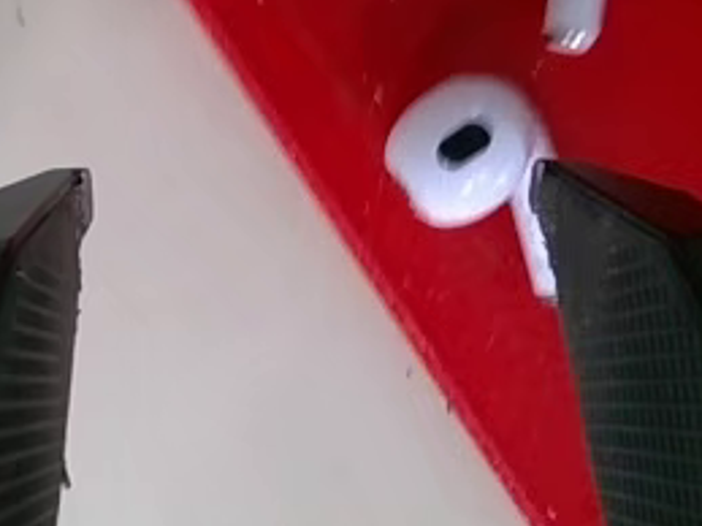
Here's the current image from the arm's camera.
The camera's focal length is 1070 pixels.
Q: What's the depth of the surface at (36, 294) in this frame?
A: I'd estimate 3.1 in.
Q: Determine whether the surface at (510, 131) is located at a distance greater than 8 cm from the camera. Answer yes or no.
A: yes
